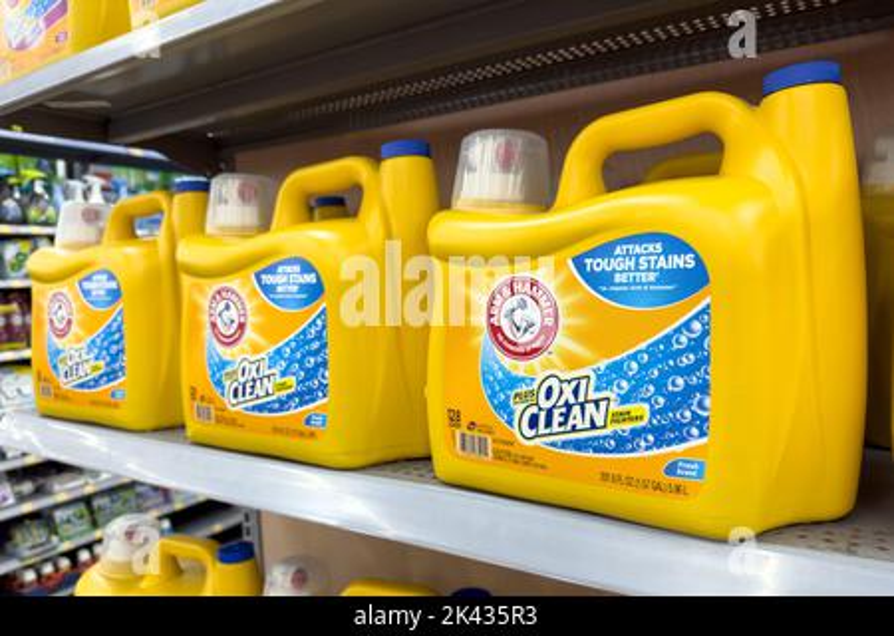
**Question:** Compared to 16 inches, is the product label at (x=591, y=368) wider? Answer yes or no.
**Answer:** No

**Question:** Please check if the yellow detergent jug at (x=668, y=324)'s width goes beyond 26 inches. Answer yes or no.
**Answer:** No

**Question:** Can you measure the blue bottle cap at (x=801, y=76) to the white cap at (x=503, y=171)? Answer in a sentence.
**Answer:** The segment joining the blue bottle cap at (x=801, y=76) and the white cap at (x=503, y=171) has a length of 9 inches.

**Question:** How long is the jug handle at (x=662, y=134) from one end to the other? Answer in a sentence.
**Answer:** Tip to tip, the jug handle at (x=662, y=134) measures about 5 inches.

